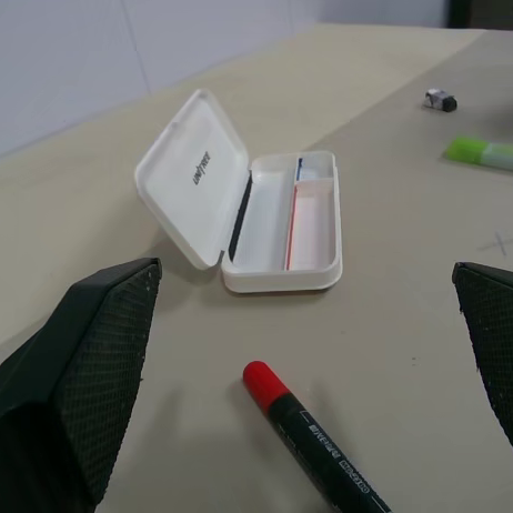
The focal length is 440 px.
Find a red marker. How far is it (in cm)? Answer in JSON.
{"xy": [331, 471], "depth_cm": 17.3}
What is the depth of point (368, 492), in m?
0.166
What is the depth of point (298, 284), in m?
0.271
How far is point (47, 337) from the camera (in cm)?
6.5
